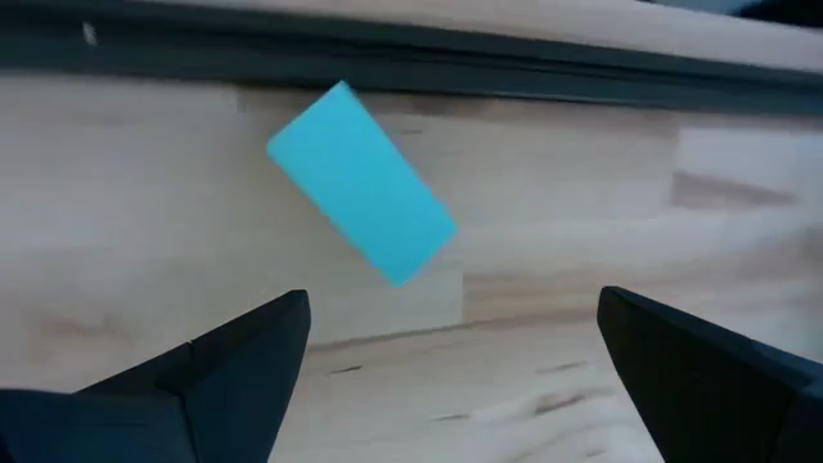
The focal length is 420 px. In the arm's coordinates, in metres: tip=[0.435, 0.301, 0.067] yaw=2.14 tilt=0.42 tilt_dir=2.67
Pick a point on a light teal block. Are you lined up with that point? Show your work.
Light teal block: pixel (363, 183)
Going straight down, the gripper lands at: (411, 280)
Gap right in the image ≈ -0.016 m
Gap up in the image ≈ 0.033 m
Image right, in the arm's axes = (cos(yaw), sin(yaw)) = (cos(2.14), sin(2.14)) = (-0.539, 0.842)
Image up, in the arm's axes = (-sin(yaw), cos(yaw)) = (-0.842, -0.539)
Move = gap right × image right + gap up × image up = -0.016 × (-0.539, 0.842) + 0.033 × (-0.842, -0.539) = (-0.019, -0.031) m
Target = tip + move = (0.435, 0.301) + (-0.019, -0.031) = (0.416, 0.270) m
Length of the move = √((-0.019)² + (-0.031)²) = 0.036 m
Lined up (within 0.02 m)? 0.036 ≥ 0.02, so no
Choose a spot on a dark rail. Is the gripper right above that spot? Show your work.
Dark rail: pixel (412, 64)
Going straight down, the gripper lands at: (411, 280)
Gap right in the image ≈ 0.006 m
Gap up in the image ≈ 0.073 m
Image right, in the arm's axes = (cos(yaw), sin(yaw)) = (cos(2.14), sin(2.14)) = (-0.539, 0.842)
Image up, in the arm's axes = (-sin(yaw), cos(yaw)) = (-0.842, -0.539)
Move = gap right × image right + gap up × image up = 0.006 × (-0.539, 0.842) + 0.073 × (-0.842, -0.539) = (-0.065, -0.034) m
Target = tip + move = (0.435, 0.301) + (-0.065, -0.034) = (0.370, 0.267) m
Length of the move = √((-0.065)² + (-0.034)²) = 0.073 m
Lined up (within 0.02 m)? 0.073 ≥ 0.02, so no
